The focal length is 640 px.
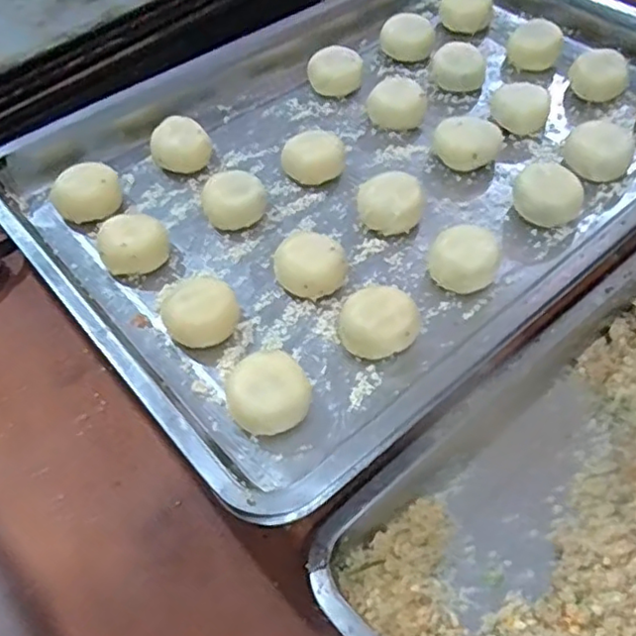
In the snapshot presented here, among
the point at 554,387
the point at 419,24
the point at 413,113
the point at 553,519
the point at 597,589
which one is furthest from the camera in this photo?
the point at 419,24

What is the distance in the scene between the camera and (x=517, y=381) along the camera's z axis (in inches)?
16.51

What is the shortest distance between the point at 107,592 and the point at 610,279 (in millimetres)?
391

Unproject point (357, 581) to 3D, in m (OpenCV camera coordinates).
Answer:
(0.022, 0.150, 0.367)

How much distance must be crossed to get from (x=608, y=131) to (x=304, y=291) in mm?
295

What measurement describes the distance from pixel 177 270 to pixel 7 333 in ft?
0.48

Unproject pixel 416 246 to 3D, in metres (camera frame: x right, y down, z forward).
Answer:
(0.077, -0.056, 0.505)

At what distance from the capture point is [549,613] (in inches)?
14.16

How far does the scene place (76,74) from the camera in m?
0.69

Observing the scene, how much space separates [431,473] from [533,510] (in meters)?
0.07

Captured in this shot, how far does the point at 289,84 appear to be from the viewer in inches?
25.30

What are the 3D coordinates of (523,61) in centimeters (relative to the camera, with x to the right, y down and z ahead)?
(20.8, -25.9, 65.0)

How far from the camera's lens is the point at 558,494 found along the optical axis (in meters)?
0.41

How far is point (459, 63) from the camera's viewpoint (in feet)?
2.03

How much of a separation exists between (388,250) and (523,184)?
11.9cm

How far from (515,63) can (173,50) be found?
0.39 meters

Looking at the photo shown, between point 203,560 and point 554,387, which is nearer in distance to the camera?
point 203,560

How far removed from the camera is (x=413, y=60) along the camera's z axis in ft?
2.24

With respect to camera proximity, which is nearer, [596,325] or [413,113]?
[596,325]

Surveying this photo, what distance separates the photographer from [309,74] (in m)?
0.63

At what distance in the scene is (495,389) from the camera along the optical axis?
1.358 feet

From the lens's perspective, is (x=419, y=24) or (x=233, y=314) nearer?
(x=233, y=314)

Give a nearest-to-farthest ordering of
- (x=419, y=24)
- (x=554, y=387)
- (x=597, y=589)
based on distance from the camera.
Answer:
(x=597, y=589) → (x=554, y=387) → (x=419, y=24)
